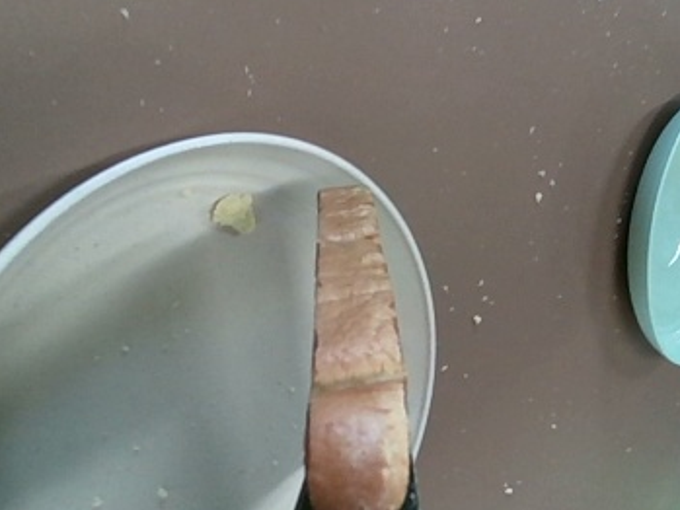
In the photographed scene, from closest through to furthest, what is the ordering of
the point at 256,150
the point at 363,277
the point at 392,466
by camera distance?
the point at 392,466
the point at 363,277
the point at 256,150

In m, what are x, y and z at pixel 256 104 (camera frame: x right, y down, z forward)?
(-0.030, -0.054, 0.271)

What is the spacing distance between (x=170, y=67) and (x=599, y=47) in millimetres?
268

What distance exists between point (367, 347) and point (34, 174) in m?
0.131

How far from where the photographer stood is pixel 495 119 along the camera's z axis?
1.187 feet

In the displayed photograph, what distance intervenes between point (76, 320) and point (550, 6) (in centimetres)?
27.7

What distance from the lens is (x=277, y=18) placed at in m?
0.270

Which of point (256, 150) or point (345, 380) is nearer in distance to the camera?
point (345, 380)

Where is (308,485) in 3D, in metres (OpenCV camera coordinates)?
(-0.005, 0.039, 0.131)

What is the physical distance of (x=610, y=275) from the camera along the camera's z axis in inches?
18.49

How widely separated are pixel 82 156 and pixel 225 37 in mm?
63

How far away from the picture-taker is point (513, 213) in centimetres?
38.6

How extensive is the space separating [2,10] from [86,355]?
10.4 centimetres

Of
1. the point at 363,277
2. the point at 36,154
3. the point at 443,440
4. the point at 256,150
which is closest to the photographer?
the point at 363,277

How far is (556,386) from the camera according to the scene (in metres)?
0.448

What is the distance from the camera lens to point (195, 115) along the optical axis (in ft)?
0.841

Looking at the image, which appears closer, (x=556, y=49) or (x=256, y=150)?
(x=256, y=150)

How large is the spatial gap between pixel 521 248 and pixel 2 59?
0.268m

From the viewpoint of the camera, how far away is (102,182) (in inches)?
8.94

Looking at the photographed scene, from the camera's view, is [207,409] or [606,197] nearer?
[207,409]

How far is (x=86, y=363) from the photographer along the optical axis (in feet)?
0.800

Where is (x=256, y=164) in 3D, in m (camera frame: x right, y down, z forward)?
(-0.028, -0.031, 0.262)

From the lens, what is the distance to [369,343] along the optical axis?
148 millimetres
